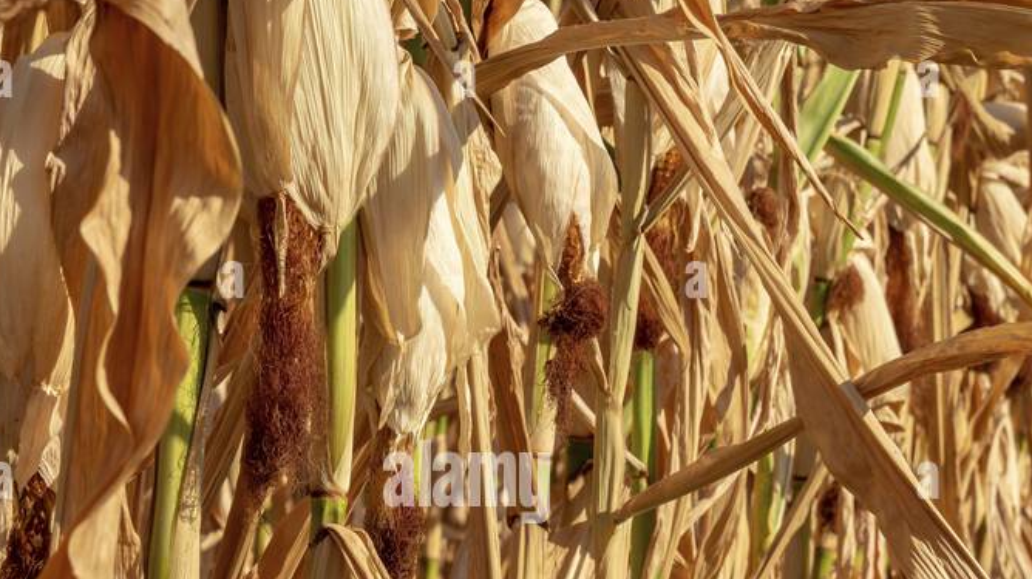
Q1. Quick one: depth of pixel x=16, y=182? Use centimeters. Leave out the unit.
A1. 112.9

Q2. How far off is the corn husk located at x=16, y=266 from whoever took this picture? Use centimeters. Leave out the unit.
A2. 115.1

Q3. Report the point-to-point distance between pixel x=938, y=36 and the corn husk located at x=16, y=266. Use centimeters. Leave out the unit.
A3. 51.9

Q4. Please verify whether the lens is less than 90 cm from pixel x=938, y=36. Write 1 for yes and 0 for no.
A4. 0

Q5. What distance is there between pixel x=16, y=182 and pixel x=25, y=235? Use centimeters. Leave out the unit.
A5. 2.9

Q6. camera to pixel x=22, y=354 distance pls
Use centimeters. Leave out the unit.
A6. 118.5

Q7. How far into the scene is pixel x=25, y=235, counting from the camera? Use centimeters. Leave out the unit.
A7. 114.0

